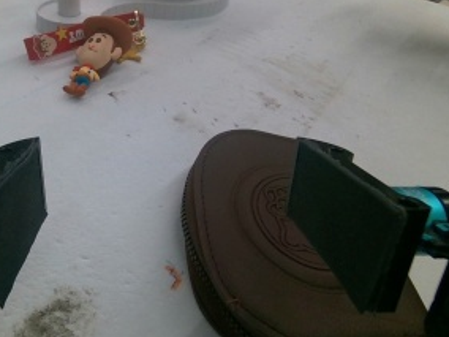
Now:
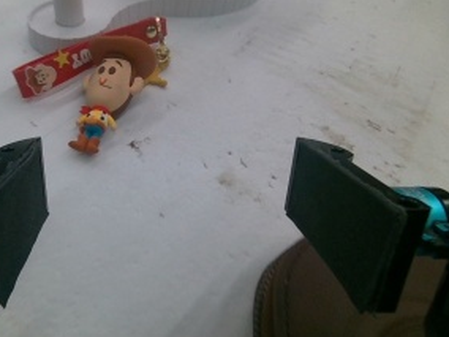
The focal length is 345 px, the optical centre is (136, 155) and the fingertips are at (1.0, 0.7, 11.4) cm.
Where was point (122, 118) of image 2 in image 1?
[104, 78]
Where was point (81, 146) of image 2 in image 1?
[72, 89]
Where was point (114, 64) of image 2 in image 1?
[100, 36]
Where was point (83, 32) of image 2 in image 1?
[78, 20]
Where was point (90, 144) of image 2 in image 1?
[79, 88]
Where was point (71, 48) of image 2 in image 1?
[69, 27]
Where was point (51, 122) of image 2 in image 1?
[50, 78]
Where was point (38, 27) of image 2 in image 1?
[44, 15]
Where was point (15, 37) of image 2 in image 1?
[25, 24]
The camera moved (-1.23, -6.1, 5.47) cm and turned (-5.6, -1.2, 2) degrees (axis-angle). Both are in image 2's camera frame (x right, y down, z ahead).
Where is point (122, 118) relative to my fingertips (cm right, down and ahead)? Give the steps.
In image 1: (104, 78)
Lens distortion: small
Without the rotation = (104, 78) rotated by (5.6, 1.2, -2) degrees = (107, 43)
Shift in y = 43 − 118 = -75 px
Pixels from centre = 43 − 155 = -112 px
Depth = (focal length × move down − pixels from centre × move ahead) / shift = (345 × (-6.1) − (-112) × 5.47) / (-75) = (-2104.5 − (-612.64)) / (-75) = -1491.86 / (-75) = 19.9 cm
Right of the camera = (x − centre x) × depth / focal length = (122 − 136) × 19.9 / 345 = -0.8 cm
Down from the camera = (y − centre y) × depth / focal length = (118 − 155) × 19.9 / 345 = -2.1 cm
From the fingertips = (right, down, depth) − fingertips = (-0.8, -2.1, 19.9) − (1.0, 0.7, 11.4) = (-1.8, -2.8, 8.5) cm
If I closed now, would that point be between the fingertips? no
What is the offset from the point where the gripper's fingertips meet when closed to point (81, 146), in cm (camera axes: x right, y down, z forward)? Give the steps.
In image 1: (72, 89)
Lens distortion: small
Without the rotation = (72, 89) rotated by (5.6, 1.2, -2) degrees = (75, 56)
Shift in y = 56 − 146 = -90 px
Pixels from centre = 56 − 155 = -99 px
Depth = (focal length × move down − pixels from centre × move ahead) / shift = (345 × (-6.1) − (-99) × 5.47) / (-90) = (-2104.5 − (-541.53)) / (-90) = -1562.97 / (-90) = 17.4 cm
Right of the camera = (x − centre x) × depth / focal length = (81 − 136) × 17.4 / 345 = -2.8 cm
Down from the camera = (y − centre y) × depth / focal length = (146 − 155) × 17.4 / 345 = -0.5 cm
From the fingertips = (right, down, depth) − fingertips = (-2.8, -0.5, 17.4) − (1.0, 0.7, 11.4) = (-3.8, -1.2, 6.0) cm
If I closed now, would that point be between the fingertips? no
